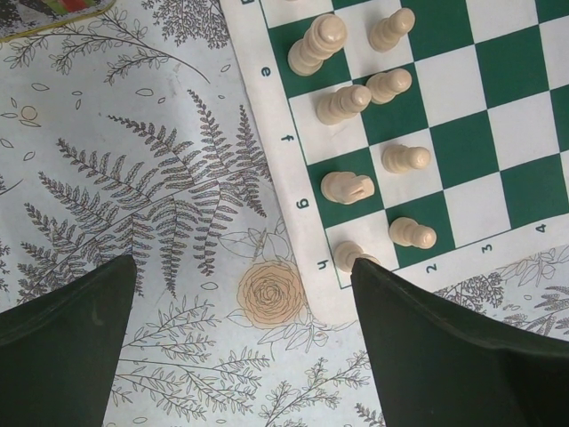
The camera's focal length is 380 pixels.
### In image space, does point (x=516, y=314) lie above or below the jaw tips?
below

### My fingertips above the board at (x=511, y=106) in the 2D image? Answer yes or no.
no

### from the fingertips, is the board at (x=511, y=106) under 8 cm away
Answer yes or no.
no

